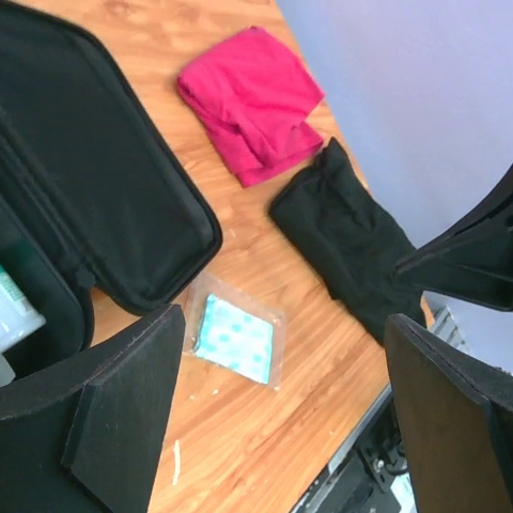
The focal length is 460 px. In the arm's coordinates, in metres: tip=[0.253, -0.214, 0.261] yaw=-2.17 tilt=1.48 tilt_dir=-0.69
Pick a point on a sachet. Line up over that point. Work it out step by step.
Sachet: pixel (237, 340)
Going straight down, the gripper lands at: (26, 433)
Gap right in the image ≈ 0.168 m
Gap up in the image ≈ 0.117 m
Image right, in the arm's axes = (cos(yaw), sin(yaw)) = (cos(-2.17), sin(-2.17)) = (-0.564, -0.826)
Image up, in the arm's axes = (-sin(yaw), cos(yaw)) = (0.826, -0.564)
Move = gap right × image right + gap up × image up = 0.168 × (-0.564, -0.826) + 0.117 × (0.826, -0.564) = (0.002, -0.205) m
New position = tip + move = (0.253, -0.214) + (0.002, -0.205) = (0.255, -0.419) m
Distance to move = √(0.002² + (-0.205)²) = 0.205 m
Lined up already (within 0.02 m)? 0.205 ≥ 0.02, so no
